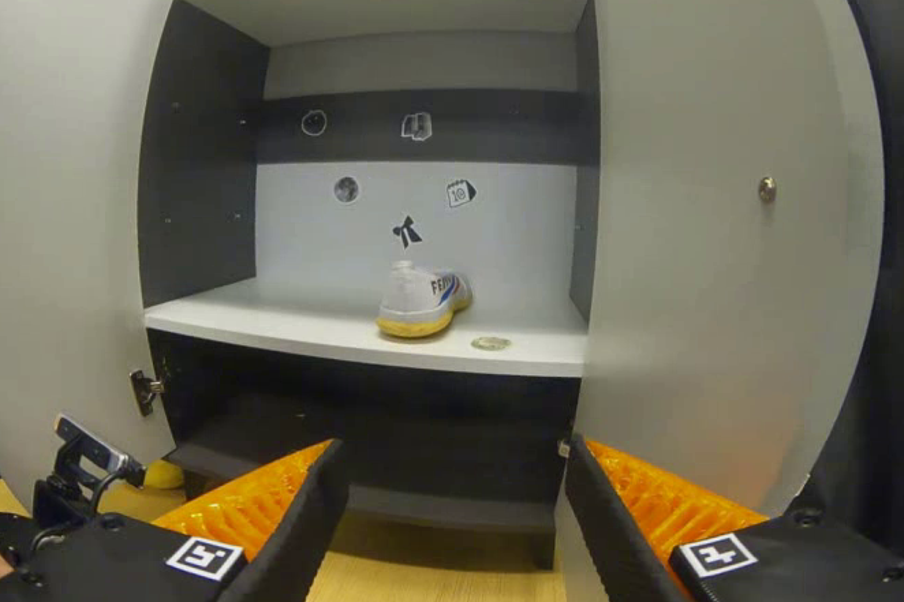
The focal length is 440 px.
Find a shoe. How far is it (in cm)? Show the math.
Pixel: (428, 294)
Opposite edges: (387, 295), (455, 312)
Span in the image = sqrt((455 - 387)^2 + (312 - 295)^2) = 70 px
True span: about 6.8 cm
Distance from the camera = focal length * true span / span in the image = 440 * 6.8 / 70 = 42.7 cm
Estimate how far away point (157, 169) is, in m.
0.403
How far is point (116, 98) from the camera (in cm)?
30.9
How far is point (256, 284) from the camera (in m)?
0.605
